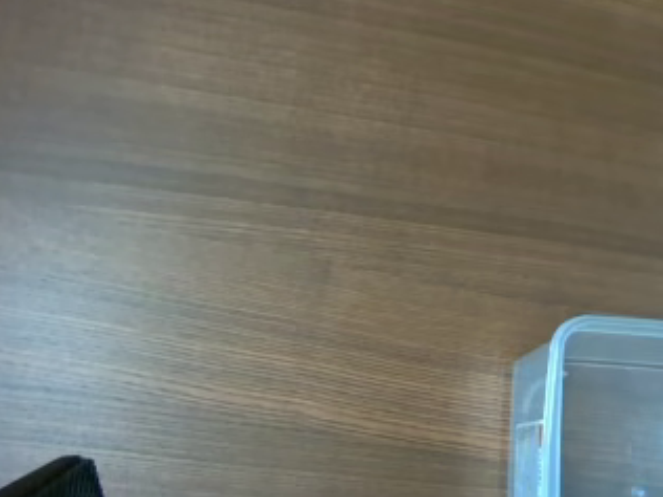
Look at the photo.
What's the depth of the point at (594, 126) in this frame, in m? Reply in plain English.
The camera is separated from the point at (594, 126) by 0.470 m.
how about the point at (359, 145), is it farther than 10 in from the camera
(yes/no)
yes
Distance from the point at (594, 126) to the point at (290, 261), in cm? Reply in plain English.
A straight line from the point at (290, 261) to the point at (594, 126) would be 23.7 cm long.
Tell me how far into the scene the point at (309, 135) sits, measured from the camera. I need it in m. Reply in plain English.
Seen from the camera, the point at (309, 135) lies at a depth of 0.455 m.
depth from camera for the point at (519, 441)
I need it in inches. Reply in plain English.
Relative to the camera, the point at (519, 441) sits at a depth of 15.6 in.
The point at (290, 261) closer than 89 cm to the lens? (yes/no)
yes
